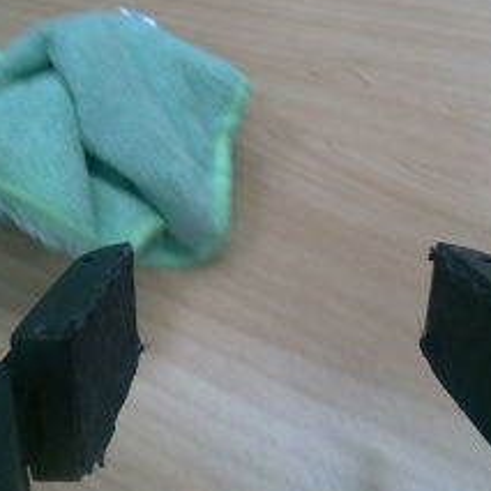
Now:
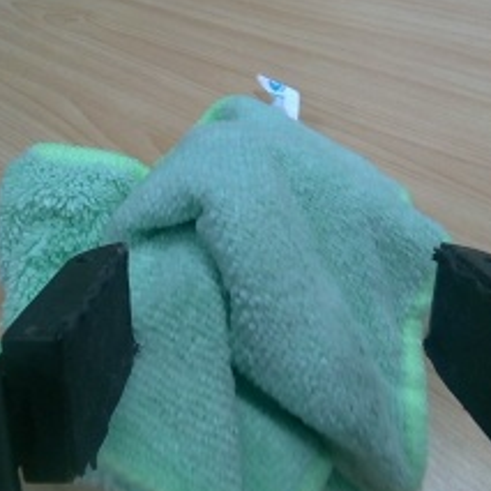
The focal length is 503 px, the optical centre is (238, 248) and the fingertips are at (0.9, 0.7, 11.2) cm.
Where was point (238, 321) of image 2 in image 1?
[81, 111]
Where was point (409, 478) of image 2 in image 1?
[215, 223]
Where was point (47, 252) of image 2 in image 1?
out of view
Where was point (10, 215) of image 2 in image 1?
out of view
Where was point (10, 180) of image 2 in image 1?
out of view
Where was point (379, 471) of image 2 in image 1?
[189, 212]
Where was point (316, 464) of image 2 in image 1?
[149, 216]
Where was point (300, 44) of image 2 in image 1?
out of view
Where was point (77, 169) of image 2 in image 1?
out of view
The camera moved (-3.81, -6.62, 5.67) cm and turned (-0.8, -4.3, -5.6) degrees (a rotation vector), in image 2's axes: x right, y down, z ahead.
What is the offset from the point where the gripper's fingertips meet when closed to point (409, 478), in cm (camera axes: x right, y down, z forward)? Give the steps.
Same point in image 1: (215, 223)
Lens distortion: small
Corrected for the turn = (215, 223) rotated by (0.8, 4.3, 5.6) degrees = (256, 216)
Shift in y = 216 − 478 = -262 px
Pixels from centre = 216 − 248 = -32 px
Depth = (focal length × move down − pixels from centre × move ahead) ÷ shift = (503 × (-6.62) − (-32) × 5.67) ÷ (-262) = (-3329.86 − (-181.44)) ÷ (-262) = -3148.42 ÷ (-262) = 12.0 cm
Right of the camera = (x − centre x) × depth ÷ focal length = (409 − 238) × 12.0 ÷ 503 = 4.1 cm
Down from the camera = (y − centre y) × depth ÷ focal length = (478 − 248) × 12.0 ÷ 503 = 5.5 cm
Offset = (right, down, depth) − fingertips = (4.1, 5.5, 12.0) − (0.9, 0.7, 11.2) = (3.2, 4.8, 0.8) cm
If I closed now, would that point be between the fingertips? no
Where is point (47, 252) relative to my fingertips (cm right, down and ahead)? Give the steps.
Same point in image 1: out of view, so can't triangulate
Depth ≈ 14.2 cm
Right of the camera = (x − centre x) × depth ÷ focal length = (47 − 238) × 14.2 ÷ 503 = -5.4 cm
Down from the camera = (y − centre y) × depth ÷ focal length = (252 − 248) × 14.2 ÷ 503 = 0.1 cm
Offset = (right, down, depth) − fingertips = (-5.4, 0.1, 14.2) − (0.9, 0.7, 11.2) = (-6.3, -0.6, 3.0) cm
If I closed now, would that point be between the fingertips? no
